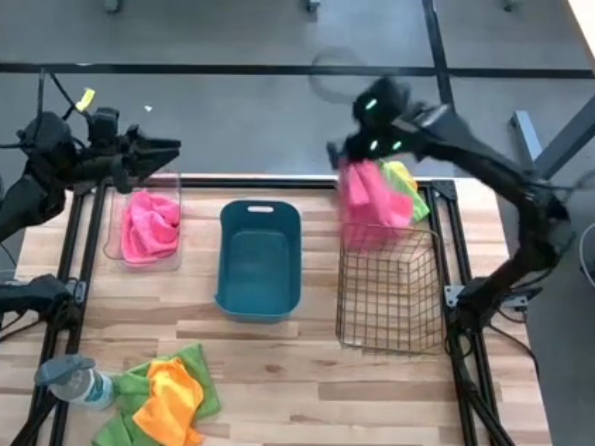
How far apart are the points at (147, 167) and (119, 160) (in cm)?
7.2
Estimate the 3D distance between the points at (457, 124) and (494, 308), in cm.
45.7
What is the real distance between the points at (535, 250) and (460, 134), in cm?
20.9
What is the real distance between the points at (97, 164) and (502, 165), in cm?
62.9
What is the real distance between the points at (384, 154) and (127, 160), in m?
0.45
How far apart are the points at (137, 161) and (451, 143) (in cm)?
48.9
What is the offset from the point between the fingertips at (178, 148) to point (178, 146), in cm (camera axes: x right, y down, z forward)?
-0.3, -0.9, 1.6
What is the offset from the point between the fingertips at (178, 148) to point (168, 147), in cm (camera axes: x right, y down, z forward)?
-2.0, -0.6, 1.7
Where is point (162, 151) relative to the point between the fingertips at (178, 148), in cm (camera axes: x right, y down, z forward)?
-2.0, 1.1, -2.7
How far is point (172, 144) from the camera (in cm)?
76.7
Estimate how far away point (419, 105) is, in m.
0.73
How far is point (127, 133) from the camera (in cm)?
78.6
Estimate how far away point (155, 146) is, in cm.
77.0
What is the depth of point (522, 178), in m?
0.66
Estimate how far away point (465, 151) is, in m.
0.68
